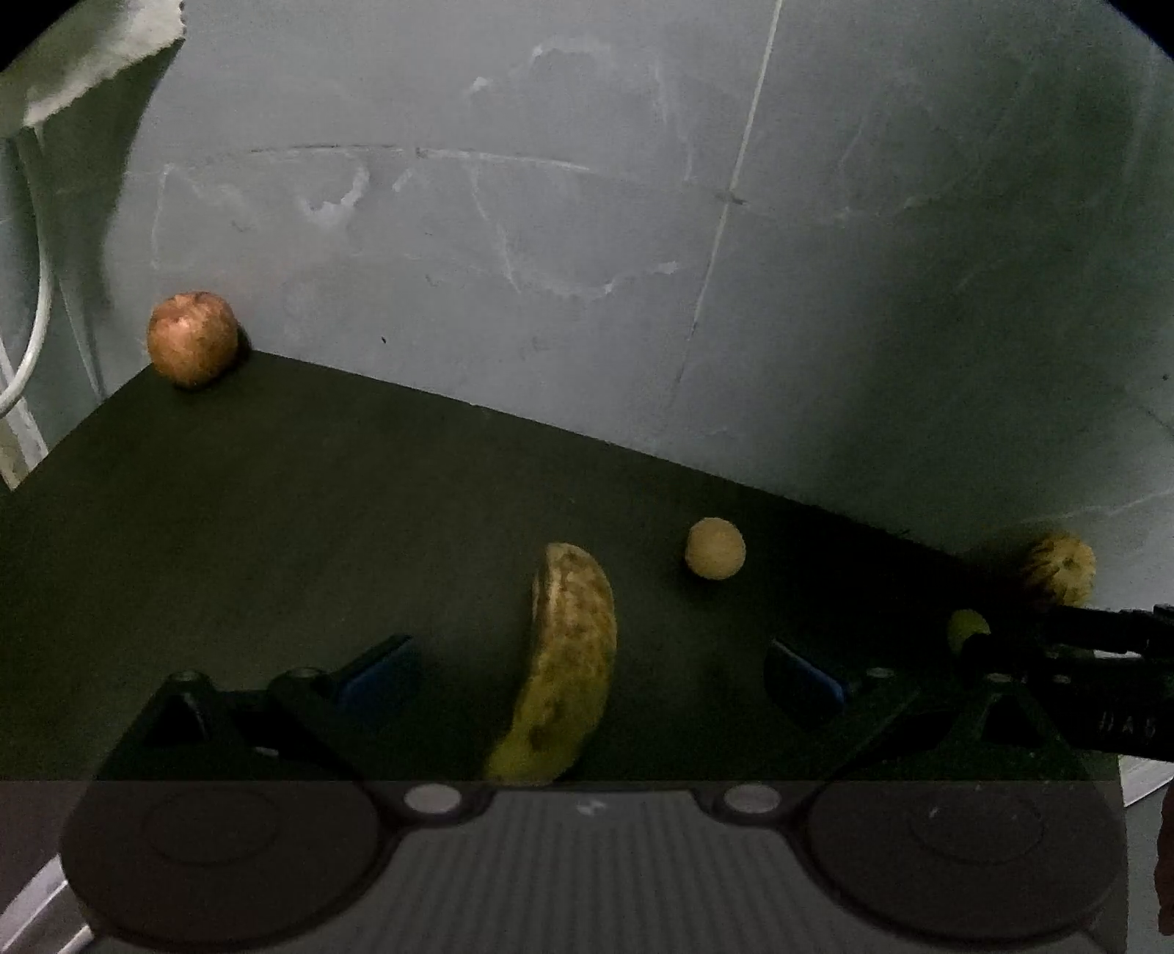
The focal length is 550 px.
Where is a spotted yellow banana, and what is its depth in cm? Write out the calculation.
Location: (565, 668)
Opposite edges: (529, 663), (610, 684)
Apparent size = sqrt((610 - 529)**2 + (684 - 663)**2) = 84 px
Real size ~ 2.7 cm
Depth = focal length * real size / apparent size = 550 * 2.7 / 84 = 17.7 cm
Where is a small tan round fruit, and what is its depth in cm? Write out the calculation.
Location: (715, 549)
Opposite edges: (707, 580), (723, 518)
Apparent size = sqrt((723 - 707)**2 + (580 - 518)**2) = 64 px
Real size ~ 2.8 cm
Depth = focal length * real size / apparent size = 550 * 2.8 / 64 = 24.1 cm
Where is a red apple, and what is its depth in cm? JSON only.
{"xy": [191, 338], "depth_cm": 24.9}
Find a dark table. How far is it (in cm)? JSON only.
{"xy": [293, 514], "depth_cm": 22.9}
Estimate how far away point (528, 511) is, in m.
0.25
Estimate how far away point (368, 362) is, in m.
0.30
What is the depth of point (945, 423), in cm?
23.9
